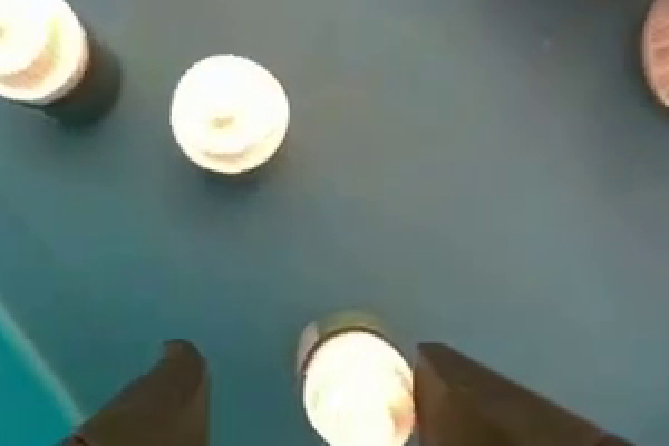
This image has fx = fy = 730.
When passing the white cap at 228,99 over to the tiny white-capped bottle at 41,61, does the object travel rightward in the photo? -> no
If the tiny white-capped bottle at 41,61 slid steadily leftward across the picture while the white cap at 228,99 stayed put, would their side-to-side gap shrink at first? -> no
